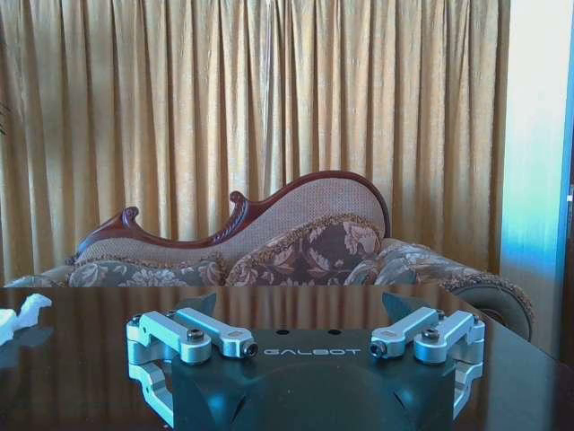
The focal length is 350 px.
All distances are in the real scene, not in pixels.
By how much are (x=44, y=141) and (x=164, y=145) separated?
79.5cm

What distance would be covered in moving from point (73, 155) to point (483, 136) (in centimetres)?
278.8

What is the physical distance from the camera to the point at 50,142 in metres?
2.302

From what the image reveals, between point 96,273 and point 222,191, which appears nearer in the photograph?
point 96,273

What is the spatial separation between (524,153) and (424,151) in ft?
2.192

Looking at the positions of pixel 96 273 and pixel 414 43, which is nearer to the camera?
pixel 96 273

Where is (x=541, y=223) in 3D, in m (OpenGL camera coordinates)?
(1.276, -0.028, -1.728)

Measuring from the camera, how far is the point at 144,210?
7.735 feet

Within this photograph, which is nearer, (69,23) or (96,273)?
(96,273)

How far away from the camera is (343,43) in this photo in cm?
235.0

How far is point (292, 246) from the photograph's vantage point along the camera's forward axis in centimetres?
160.1

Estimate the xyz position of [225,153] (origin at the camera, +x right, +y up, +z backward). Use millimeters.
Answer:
(-390, 432, -2359)

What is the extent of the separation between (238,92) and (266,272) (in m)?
1.308

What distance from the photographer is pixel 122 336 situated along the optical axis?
453mm

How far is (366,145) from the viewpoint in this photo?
2.411 metres

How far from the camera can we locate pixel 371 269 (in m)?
1.320

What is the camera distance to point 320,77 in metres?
2.359

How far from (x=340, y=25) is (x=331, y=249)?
5.331 ft

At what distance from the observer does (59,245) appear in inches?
93.59

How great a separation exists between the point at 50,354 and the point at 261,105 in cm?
211.3

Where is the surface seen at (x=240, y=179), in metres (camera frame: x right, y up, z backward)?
(-0.284, 0.254, -2.328)
